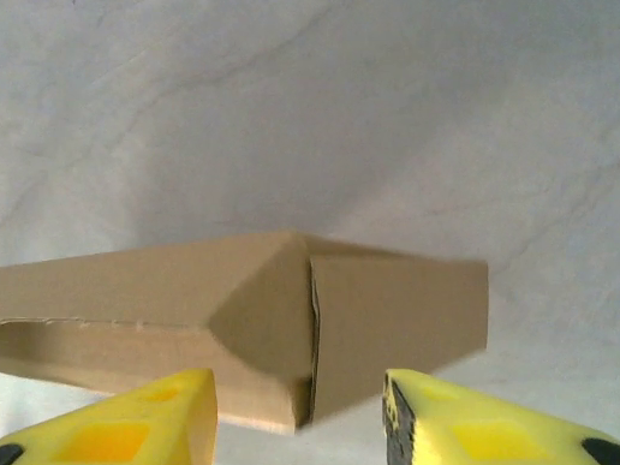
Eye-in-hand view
pixel (480, 119) camera distance: 276 millimeters
camera-to-pixel (363, 93) distance: 301 millimeters
nearer of pixel (357, 347) and pixel (325, 137): pixel (357, 347)
shallower of pixel (505, 210) and pixel (103, 216): pixel (505, 210)
pixel (292, 357) depth (from camera): 121 millimeters
point-to-point distance pixel (480, 119)–pixel (325, 137): 95 millimeters
